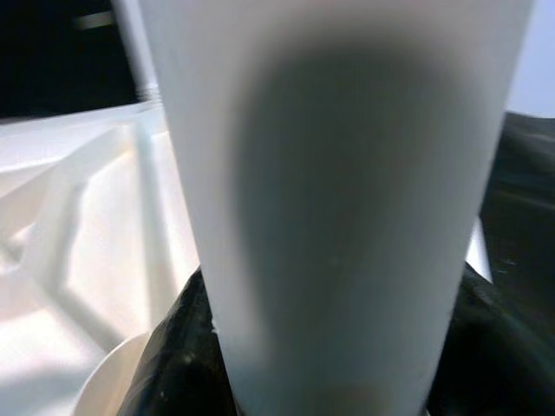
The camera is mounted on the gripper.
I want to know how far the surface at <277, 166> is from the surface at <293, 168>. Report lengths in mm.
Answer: Roughly 2 mm.
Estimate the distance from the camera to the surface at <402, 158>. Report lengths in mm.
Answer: Roughly 46 mm.
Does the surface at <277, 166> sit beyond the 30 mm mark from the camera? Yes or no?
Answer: Yes.
